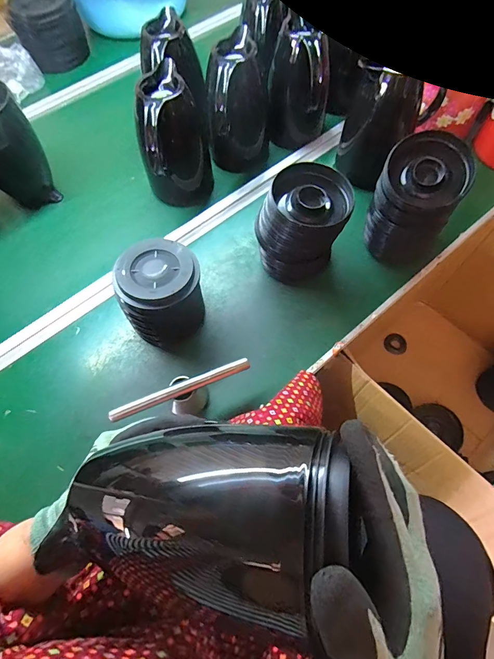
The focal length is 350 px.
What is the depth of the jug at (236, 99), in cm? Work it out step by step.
Endpoints: (236, 26), (245, 172)
Physical size ≈ 27.8 cm
Size in pixels = √((245 − 236)² + (172 − 26)²) = 146 px
Distance from the camera = focal length × physical size / size in pixels = 350 × 27.8 / 146 = 66.6 cm
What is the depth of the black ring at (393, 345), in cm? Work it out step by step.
Endpoints: (383, 344), (407, 344)
Physical size ≈ 6.5 cm
Size in pixels = 407 − 383 = 24 px
Distance from the camera = focal length × physical size / size in pixels = 350 × 6.5 / 24 = 94.8 cm
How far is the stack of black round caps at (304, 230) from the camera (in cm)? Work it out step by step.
Endpoints: (328, 166), (273, 278)
Physical size ≈ 20.5 cm
Size in pixels = √((328 − 273)² + (278 − 166)²) = 125 px
Distance from the camera = focal length × physical size / size in pixels = 350 × 20.5 / 125 = 57.4 cm
